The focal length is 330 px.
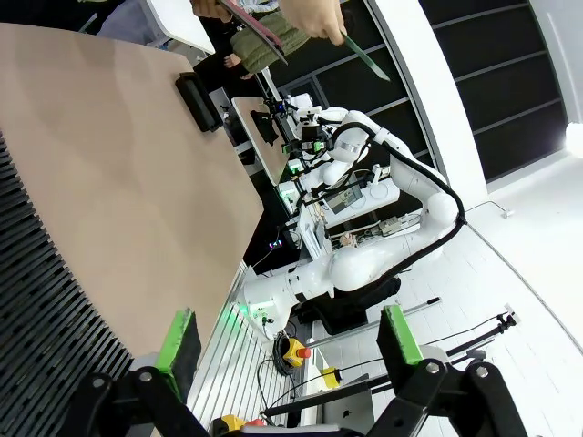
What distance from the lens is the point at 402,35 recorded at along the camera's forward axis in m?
4.067

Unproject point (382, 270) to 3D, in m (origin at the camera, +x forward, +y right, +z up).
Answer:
(0.928, 0.264, -0.138)

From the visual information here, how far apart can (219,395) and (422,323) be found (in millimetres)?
3100

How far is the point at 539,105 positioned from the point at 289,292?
5860 millimetres

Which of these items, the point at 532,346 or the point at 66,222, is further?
the point at 532,346

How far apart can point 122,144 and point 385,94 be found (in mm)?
4796

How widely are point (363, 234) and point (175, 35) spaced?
473.2 centimetres

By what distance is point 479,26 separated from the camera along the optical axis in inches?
154.86

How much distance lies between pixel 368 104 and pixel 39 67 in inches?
191.24

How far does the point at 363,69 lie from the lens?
14.657ft

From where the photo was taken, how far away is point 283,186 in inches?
84.74

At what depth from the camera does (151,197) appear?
527mm

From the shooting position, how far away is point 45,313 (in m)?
0.236

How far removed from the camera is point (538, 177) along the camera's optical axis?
432.0 cm

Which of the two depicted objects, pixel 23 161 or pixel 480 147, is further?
pixel 480 147

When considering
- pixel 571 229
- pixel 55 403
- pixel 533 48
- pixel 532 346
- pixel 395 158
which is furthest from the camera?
pixel 533 48

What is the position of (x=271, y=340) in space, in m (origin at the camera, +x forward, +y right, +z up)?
(1.050, -0.066, -0.387)

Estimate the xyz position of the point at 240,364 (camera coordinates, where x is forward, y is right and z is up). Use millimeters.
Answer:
(853, -141, -392)

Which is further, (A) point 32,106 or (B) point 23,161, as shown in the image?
(A) point 32,106

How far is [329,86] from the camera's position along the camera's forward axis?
15.096ft

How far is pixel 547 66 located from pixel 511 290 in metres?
4.210

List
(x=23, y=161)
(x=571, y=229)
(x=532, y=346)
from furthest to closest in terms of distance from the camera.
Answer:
(x=571, y=229) → (x=532, y=346) → (x=23, y=161)

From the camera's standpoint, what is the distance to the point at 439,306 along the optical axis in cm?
334.9
